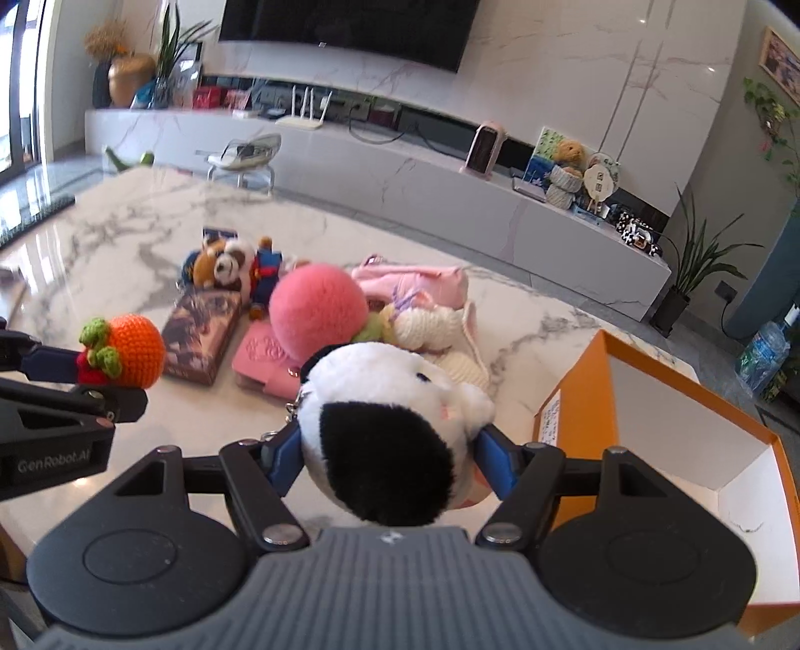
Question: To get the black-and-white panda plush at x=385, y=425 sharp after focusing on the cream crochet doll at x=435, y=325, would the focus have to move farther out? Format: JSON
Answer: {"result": "no"}

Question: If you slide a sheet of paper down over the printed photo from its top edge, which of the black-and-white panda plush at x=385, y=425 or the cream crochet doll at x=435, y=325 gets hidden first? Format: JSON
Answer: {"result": "the cream crochet doll"}

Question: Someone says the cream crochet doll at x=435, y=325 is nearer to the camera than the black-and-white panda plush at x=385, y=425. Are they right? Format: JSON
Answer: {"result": "no"}

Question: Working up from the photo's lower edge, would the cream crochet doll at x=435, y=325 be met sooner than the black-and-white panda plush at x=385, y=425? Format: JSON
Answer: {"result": "no"}

